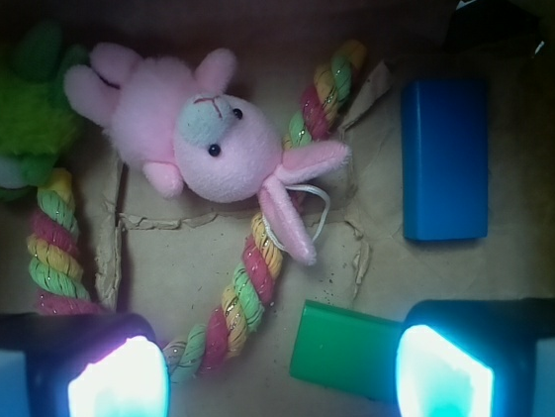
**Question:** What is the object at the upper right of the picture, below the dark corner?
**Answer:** A blue rectangular block

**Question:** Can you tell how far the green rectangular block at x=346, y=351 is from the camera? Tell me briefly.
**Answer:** Depth: 13.8 cm.

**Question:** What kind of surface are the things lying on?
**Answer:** Worn brown cardboard

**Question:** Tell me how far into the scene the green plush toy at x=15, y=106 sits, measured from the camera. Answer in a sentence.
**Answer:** It's roughly 11.7 cm from the lens.

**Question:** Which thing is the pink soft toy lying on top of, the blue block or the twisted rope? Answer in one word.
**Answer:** Rope

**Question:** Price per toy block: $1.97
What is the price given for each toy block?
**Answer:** Each toy block is priced at $1.97.

